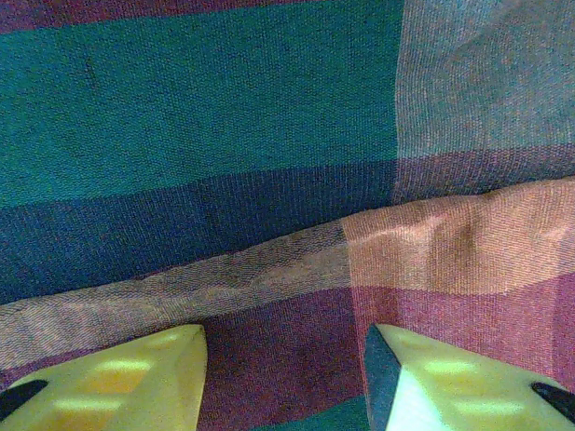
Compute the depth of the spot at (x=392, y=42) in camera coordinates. About 76 millimetres from the camera.
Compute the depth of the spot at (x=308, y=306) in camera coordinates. About 100 millimetres from the camera.
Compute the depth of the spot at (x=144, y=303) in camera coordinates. About 92 millimetres from the camera.
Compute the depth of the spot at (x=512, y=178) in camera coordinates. About 90 millimetres from the camera.
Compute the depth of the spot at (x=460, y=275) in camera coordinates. About 96 millimetres from the camera.
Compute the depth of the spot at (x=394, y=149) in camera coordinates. About 86 millimetres from the camera.
